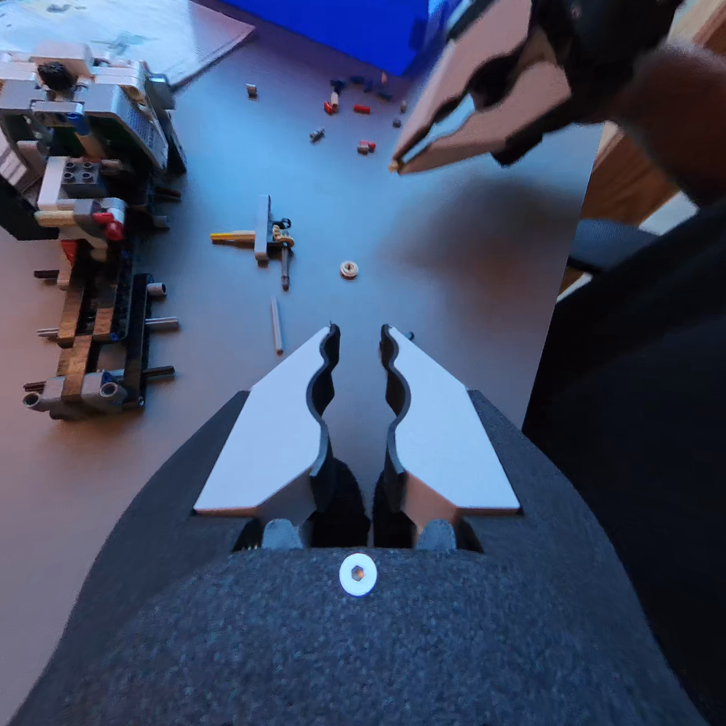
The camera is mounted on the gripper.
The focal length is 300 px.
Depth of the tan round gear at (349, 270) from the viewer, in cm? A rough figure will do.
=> 22 cm.
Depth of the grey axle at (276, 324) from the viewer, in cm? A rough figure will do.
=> 19 cm.
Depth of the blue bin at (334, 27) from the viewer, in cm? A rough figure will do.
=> 31 cm.
